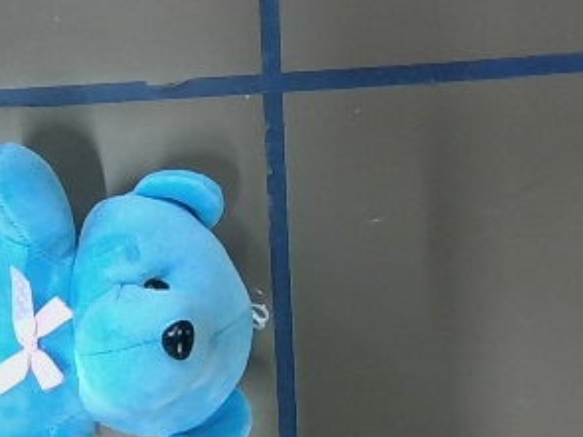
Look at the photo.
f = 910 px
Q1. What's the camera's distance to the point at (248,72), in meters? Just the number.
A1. 0.467

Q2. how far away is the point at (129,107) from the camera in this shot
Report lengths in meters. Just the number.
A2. 0.463

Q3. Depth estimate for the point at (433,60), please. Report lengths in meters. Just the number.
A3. 0.473

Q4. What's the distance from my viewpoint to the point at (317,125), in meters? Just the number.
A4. 0.471

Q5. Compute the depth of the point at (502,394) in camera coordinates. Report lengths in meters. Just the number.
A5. 0.490

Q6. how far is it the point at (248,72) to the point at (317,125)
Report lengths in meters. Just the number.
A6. 0.044

